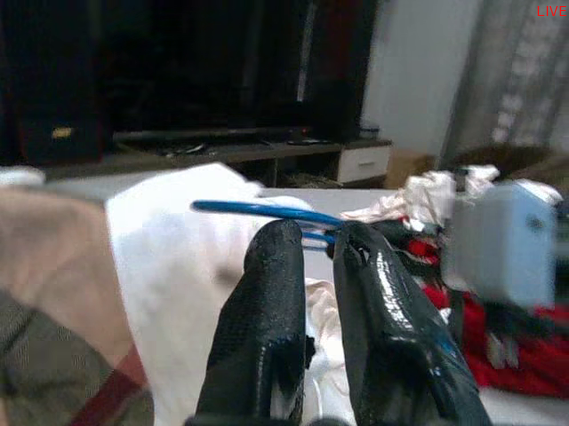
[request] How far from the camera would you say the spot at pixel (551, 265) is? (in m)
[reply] 0.152 m
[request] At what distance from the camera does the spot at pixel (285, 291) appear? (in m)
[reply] 0.067 m
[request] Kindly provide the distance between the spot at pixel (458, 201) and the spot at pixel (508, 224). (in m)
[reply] 0.031 m
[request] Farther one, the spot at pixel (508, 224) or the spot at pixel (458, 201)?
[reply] The spot at pixel (458, 201)
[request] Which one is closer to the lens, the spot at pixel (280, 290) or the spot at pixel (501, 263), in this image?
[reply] The spot at pixel (280, 290)
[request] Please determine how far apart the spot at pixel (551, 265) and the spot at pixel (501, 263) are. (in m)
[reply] 0.023 m
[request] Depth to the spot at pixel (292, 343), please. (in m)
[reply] 0.060 m
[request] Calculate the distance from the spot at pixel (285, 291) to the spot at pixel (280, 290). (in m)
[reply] 0.001 m
